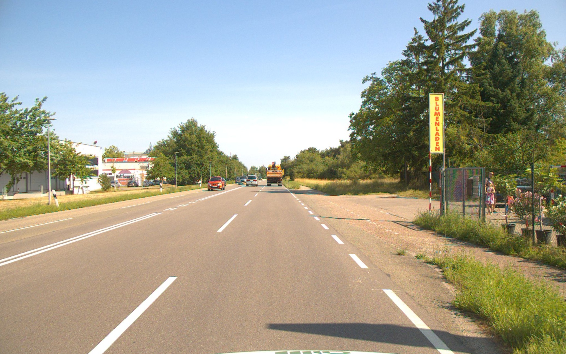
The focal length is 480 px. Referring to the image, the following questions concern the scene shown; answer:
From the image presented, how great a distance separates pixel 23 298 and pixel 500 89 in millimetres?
47784

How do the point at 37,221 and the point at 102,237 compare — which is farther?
the point at 37,221

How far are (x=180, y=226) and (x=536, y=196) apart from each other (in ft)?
32.3

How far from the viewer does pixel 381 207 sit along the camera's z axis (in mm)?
25666

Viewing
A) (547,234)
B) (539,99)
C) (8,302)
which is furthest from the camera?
(539,99)

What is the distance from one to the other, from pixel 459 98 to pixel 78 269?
3504 cm

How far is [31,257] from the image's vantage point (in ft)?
29.2

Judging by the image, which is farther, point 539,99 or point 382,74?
point 539,99

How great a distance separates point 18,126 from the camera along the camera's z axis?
35044 millimetres

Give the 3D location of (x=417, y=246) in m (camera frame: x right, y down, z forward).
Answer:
(3.05, 1.62, 11.18)

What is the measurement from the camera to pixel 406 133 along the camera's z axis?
4091 cm

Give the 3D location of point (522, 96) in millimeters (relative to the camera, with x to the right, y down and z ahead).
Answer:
(22718, -7104, 45954)

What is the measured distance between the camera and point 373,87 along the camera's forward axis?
4412cm

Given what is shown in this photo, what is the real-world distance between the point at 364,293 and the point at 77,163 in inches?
1959

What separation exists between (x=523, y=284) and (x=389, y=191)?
1389 inches

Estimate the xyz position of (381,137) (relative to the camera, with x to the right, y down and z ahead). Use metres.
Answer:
(8.42, -3.17, 42.90)

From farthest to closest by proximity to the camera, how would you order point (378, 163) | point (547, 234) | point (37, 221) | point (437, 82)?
point (378, 163), point (437, 82), point (37, 221), point (547, 234)

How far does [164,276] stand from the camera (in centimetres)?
721

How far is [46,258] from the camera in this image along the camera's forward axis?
875 cm

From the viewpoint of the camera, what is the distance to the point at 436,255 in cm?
909

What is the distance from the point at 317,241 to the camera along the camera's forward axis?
439 inches

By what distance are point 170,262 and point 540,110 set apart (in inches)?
1998

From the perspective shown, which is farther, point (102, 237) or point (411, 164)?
point (411, 164)
